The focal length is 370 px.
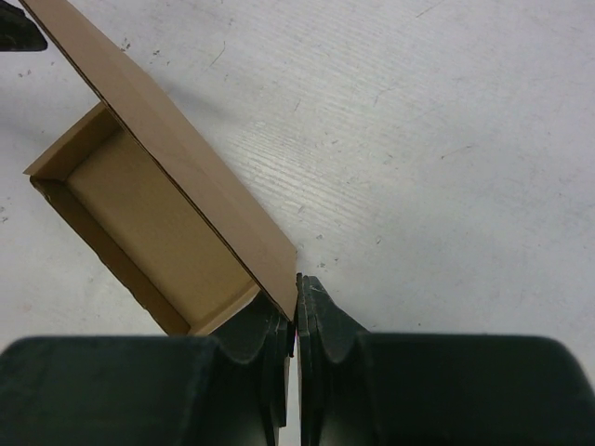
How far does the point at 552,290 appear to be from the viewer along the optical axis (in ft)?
0.74

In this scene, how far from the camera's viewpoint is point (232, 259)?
22.1 cm

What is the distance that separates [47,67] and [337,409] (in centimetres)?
32.2

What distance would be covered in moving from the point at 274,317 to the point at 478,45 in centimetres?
23.9

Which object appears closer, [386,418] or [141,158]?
[386,418]

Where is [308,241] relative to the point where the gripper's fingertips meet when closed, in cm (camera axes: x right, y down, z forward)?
(1.1, -0.6, 9.2)

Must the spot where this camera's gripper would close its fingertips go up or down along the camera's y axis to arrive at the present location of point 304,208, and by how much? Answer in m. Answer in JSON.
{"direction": "up", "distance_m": 0.027}

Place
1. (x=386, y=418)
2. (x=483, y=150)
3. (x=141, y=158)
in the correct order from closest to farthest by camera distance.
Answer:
(x=386, y=418) → (x=141, y=158) → (x=483, y=150)

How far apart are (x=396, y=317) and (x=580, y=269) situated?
117 mm

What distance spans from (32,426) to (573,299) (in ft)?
0.91

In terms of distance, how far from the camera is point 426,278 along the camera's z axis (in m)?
0.23

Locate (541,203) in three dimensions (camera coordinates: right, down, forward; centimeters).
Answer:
(15.6, -1.2, 22.9)

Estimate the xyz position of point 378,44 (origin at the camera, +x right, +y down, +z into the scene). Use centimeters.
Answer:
(5.6, -12.0, 24.6)

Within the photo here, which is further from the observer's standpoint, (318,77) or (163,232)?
(318,77)

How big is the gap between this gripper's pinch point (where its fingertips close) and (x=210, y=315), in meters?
0.09

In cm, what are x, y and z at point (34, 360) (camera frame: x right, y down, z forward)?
(-2.2, 1.2, 3.1)

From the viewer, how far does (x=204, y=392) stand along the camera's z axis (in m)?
0.03

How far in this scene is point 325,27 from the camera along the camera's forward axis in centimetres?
25.1

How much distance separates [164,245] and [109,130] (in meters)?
0.07

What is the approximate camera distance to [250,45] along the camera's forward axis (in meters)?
0.26

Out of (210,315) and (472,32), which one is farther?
(472,32)

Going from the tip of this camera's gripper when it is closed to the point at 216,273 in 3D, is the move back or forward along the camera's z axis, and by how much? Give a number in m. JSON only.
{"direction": "forward", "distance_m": 0.072}

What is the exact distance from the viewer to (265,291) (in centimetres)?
10.4

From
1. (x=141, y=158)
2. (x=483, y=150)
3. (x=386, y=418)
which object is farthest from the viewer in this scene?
(x=483, y=150)

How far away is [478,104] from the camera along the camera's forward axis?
0.779ft

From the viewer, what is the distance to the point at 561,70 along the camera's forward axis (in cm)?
23.4
